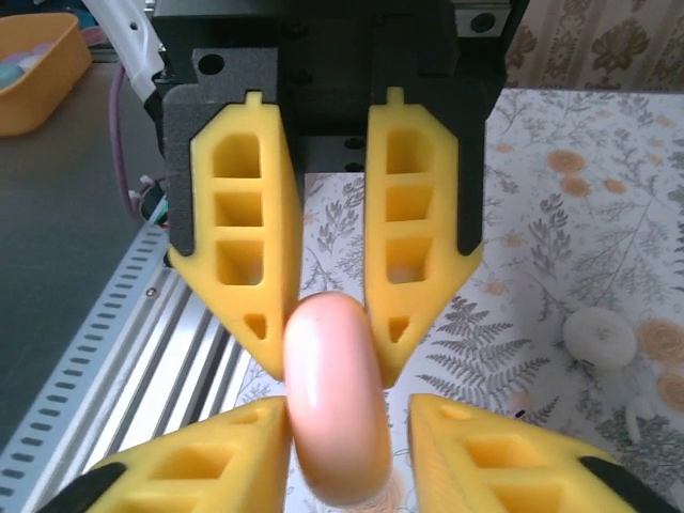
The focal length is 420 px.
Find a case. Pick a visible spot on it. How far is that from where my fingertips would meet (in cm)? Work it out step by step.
Where the fingertips would meet: at (350, 415), depth ≈ 9.3 cm
Case: at (333, 438), depth ≈ 7.8 cm
Forward = object depth - fingertip depth = 7.8 - 9.3 = -1.5 cm
Right of the fingertips ≈ -0.3 cm
Down from the fingertips ≈ -0.1 cm
Straight-line distance = √(forward² + right² + down²) = √((-1.5)² + (-0.3)² + (-0.1)²) = 1.5 cm
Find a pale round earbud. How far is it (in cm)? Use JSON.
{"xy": [599, 335], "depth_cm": 30.6}
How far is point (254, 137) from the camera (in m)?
0.093
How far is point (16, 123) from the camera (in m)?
0.558
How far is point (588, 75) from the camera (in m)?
0.596
